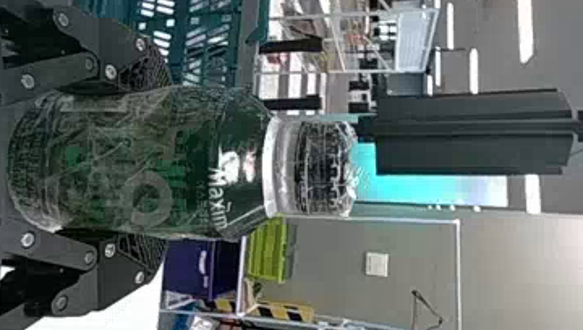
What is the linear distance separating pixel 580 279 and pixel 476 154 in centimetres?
102.1

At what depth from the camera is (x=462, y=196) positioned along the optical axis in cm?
199.0

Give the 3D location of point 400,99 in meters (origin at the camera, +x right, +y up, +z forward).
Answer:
(0.460, 0.276, 1.465)

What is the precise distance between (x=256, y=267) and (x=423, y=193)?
1043 mm

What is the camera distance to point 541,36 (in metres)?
3.45

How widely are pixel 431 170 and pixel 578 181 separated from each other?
1.98 m

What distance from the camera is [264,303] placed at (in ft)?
6.89

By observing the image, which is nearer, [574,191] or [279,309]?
[279,309]

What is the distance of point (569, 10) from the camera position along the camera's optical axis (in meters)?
3.01

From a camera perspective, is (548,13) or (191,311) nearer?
(191,311)

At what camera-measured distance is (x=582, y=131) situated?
117.8cm

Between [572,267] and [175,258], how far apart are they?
1994 millimetres

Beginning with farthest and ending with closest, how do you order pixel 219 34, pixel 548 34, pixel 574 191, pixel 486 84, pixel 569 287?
pixel 486 84, pixel 548 34, pixel 574 191, pixel 569 287, pixel 219 34

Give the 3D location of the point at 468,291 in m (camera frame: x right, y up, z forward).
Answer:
(0.944, -0.678, 1.855)

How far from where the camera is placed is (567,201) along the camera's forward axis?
8.865 ft

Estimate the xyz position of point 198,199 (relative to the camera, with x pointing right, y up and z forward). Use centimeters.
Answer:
(-3.2, -1.2, 12.3)

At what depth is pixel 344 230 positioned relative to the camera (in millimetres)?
2097

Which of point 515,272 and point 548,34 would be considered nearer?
point 515,272

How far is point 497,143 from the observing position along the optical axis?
1297 mm

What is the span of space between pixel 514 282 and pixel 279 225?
1.26 m

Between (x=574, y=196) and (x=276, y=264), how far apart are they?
239.6 centimetres

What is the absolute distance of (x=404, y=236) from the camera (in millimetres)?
1993

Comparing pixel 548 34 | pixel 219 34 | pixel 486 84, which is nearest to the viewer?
pixel 219 34
